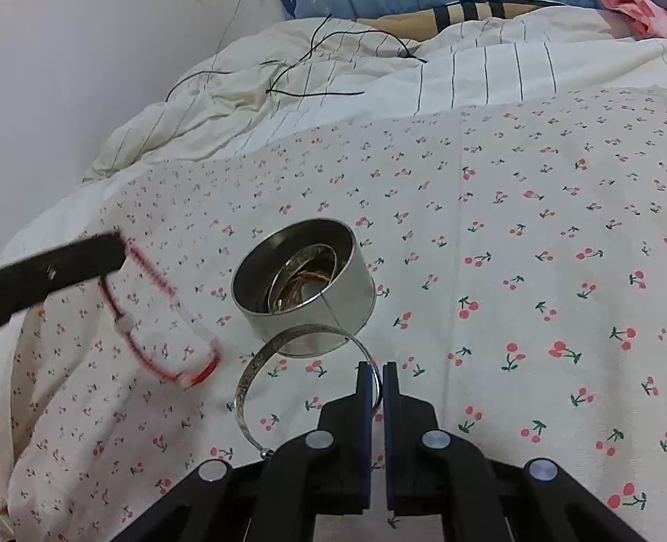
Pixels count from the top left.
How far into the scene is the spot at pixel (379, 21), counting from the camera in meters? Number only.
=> 0.742
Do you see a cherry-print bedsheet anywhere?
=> yes
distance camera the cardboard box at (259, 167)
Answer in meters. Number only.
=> not found
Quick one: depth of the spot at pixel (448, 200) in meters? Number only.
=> 0.281
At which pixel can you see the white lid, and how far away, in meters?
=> no white lid in this image
